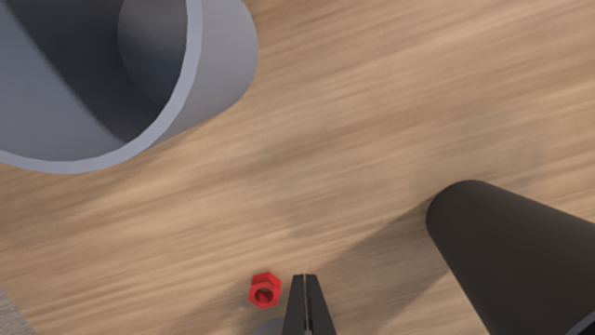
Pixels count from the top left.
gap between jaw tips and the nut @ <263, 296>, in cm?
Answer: 5.1
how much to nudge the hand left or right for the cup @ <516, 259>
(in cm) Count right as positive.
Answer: 7.5
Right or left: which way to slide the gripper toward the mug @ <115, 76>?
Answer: left
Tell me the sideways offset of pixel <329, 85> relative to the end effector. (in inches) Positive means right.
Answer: 0.6
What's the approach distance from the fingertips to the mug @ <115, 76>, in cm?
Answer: 1.9
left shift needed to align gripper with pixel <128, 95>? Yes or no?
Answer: Yes.
